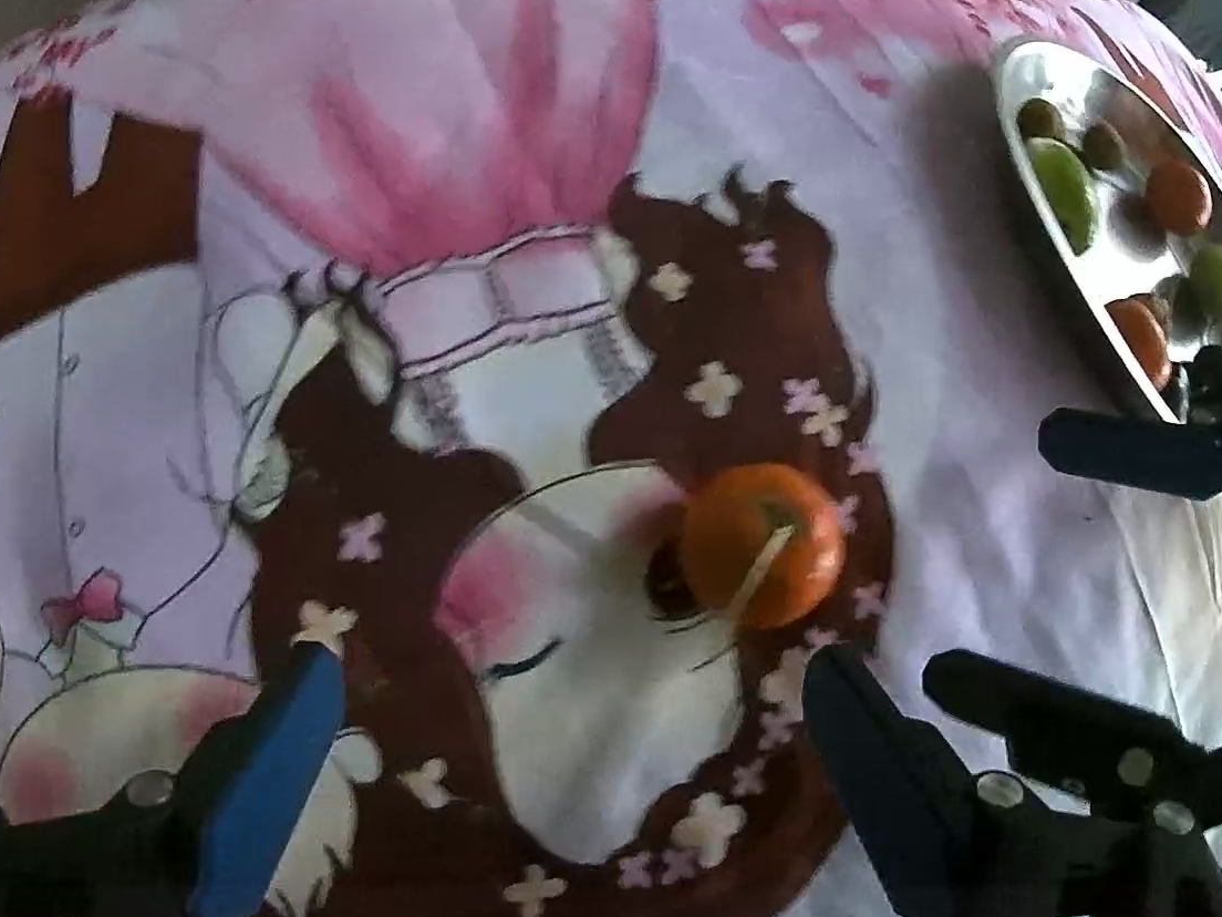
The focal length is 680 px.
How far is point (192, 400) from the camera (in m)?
0.145
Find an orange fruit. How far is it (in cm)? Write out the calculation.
Position in the image: (739, 506)
Opposite edges: (762, 464), (762, 627)
Apparent size = 627 - 464 = 163 px
Physical size ≈ 3.6 cm
Distance from the camera = focal length · physical size / apparent size = 680 · 3.6 / 163 = 15.0 cm
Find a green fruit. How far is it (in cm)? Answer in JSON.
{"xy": [1066, 182], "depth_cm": 19.0}
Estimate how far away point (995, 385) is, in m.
0.188
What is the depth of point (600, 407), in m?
0.168
